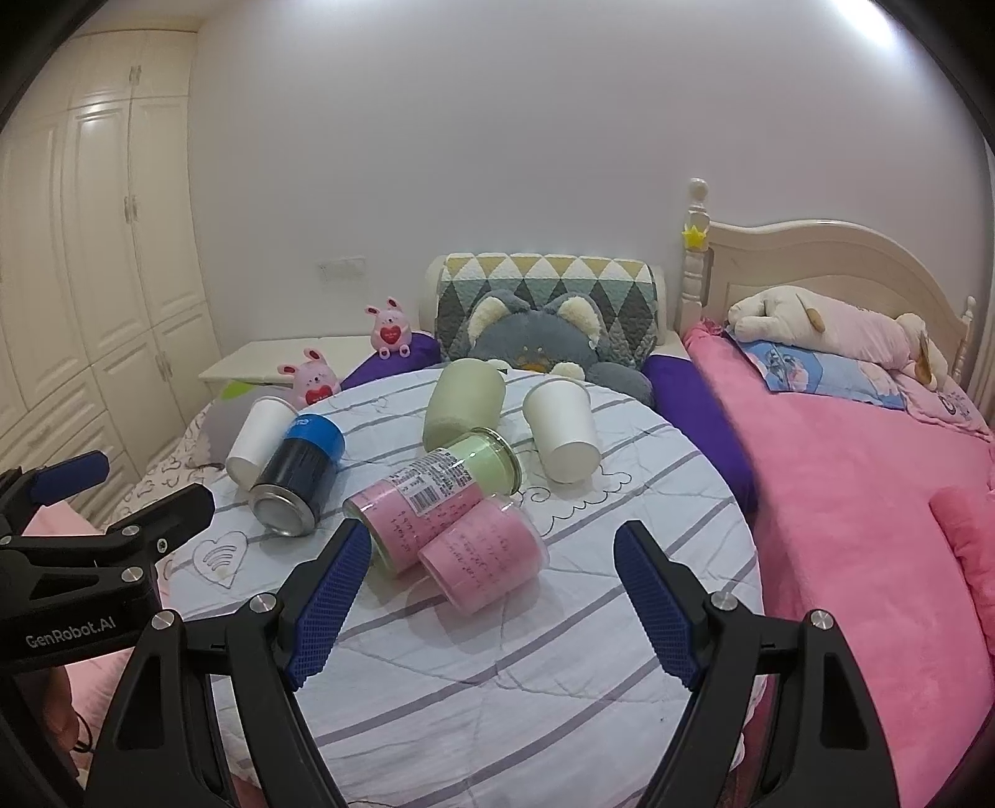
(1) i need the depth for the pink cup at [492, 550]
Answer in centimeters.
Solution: It's roughly 22.6 cm from the lens.
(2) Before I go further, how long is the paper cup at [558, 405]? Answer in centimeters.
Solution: around 10.4 cm
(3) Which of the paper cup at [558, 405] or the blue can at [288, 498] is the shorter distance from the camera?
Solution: The blue can is nearer the lens.
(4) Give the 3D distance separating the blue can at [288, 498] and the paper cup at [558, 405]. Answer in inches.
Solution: Roughly 9.9 in.
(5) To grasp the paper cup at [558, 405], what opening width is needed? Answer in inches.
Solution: Looks like 2.3 in.
